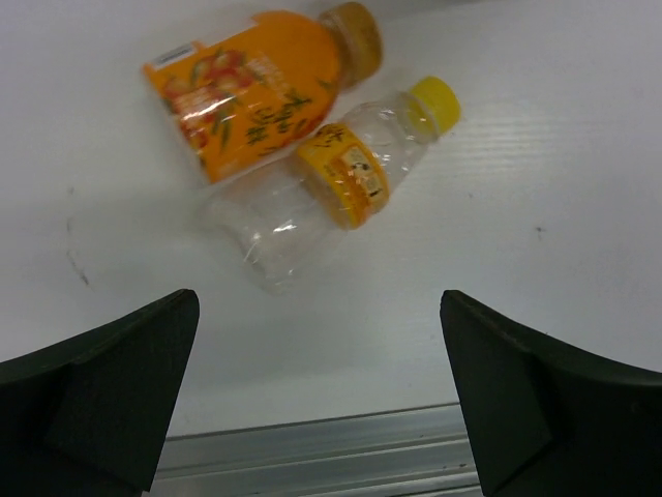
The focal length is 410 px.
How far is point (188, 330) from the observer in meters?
0.14

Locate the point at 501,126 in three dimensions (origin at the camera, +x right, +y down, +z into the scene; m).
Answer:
(0.106, -0.081, 0.255)

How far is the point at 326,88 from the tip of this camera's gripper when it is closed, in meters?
0.11

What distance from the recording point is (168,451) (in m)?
0.27

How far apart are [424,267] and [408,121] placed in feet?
0.31

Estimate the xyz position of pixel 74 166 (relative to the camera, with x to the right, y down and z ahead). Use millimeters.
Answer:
(-155, -53, 240)

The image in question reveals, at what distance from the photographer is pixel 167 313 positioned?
12.5cm

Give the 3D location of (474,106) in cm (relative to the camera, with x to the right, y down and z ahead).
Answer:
(8.8, -9.3, 25.2)

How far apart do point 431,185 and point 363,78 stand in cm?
7.9

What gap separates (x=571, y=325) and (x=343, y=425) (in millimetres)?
173

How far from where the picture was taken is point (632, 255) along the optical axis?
27.5cm

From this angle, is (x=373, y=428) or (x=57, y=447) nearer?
(x=57, y=447)

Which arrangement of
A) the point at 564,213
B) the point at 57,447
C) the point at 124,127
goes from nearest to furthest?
the point at 57,447 → the point at 124,127 → the point at 564,213

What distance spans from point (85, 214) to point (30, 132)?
0.06 metres

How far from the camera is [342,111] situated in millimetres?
246

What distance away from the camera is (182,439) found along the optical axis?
10.69 inches

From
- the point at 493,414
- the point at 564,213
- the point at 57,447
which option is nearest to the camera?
the point at 57,447

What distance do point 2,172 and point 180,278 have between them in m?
0.12

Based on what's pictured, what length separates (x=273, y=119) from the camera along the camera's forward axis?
0.619 ft

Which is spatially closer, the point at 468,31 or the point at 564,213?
the point at 468,31

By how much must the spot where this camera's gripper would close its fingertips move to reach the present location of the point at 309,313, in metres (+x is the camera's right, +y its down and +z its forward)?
(-0.010, 0.022, 0.115)

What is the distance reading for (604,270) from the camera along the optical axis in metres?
0.28

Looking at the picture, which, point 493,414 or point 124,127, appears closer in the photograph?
point 493,414

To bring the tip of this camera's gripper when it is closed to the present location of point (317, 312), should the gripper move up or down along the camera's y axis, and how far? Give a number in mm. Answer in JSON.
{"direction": "down", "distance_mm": 21}

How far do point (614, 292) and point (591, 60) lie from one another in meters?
0.15

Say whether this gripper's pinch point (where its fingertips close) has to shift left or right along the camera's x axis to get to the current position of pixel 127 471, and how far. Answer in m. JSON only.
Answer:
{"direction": "left", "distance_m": 0.046}

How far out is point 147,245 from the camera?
9.84 inches
